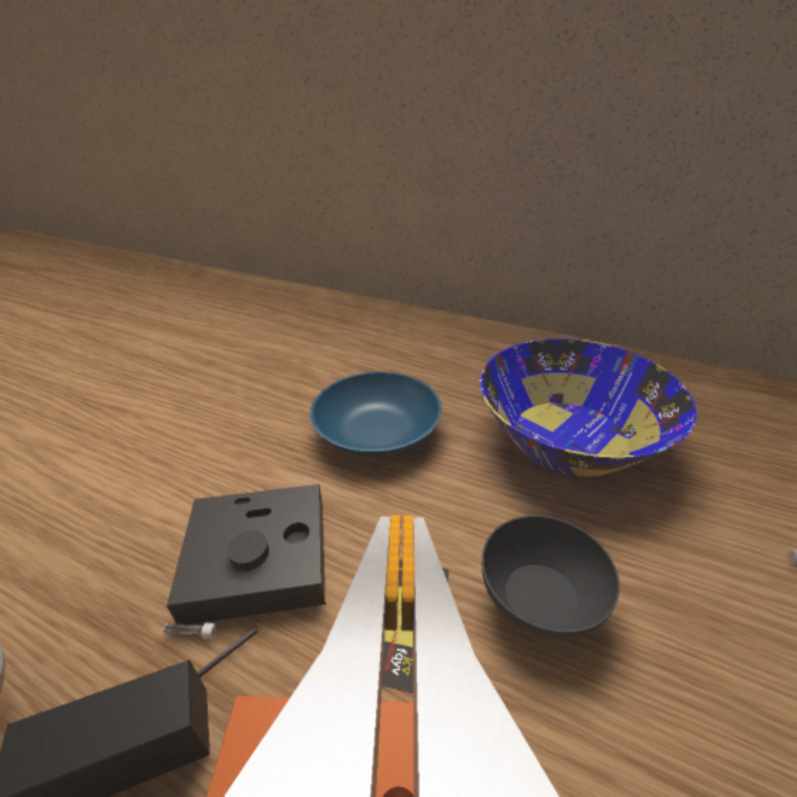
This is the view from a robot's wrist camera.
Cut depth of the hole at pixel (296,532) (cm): 1 cm
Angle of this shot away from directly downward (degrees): 54°
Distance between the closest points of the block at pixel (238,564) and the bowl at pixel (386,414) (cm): 4 cm
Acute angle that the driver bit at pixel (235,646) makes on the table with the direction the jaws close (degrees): 46°
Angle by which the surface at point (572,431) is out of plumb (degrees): 90°
